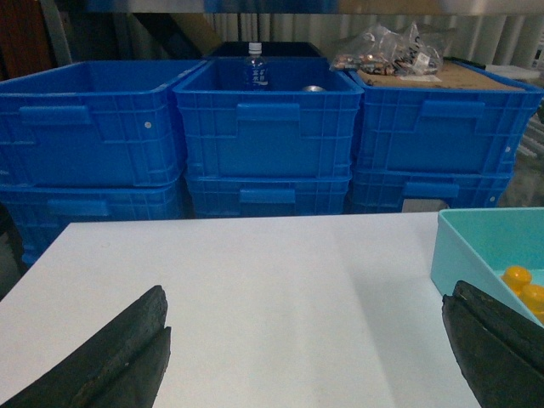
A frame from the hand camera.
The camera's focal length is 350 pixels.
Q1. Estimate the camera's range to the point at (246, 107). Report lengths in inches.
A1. ~21.7 in.

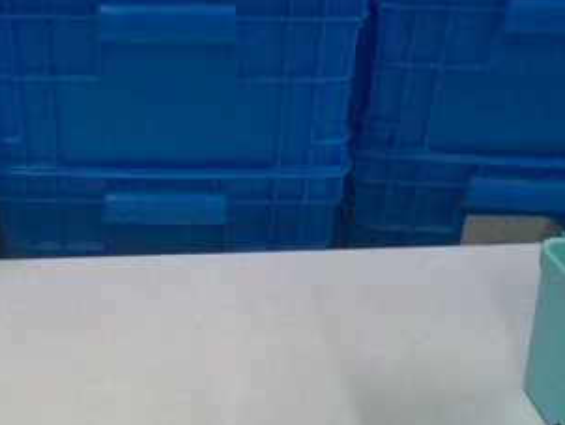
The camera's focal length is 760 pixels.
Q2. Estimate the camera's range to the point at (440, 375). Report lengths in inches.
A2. ~19.7 in.

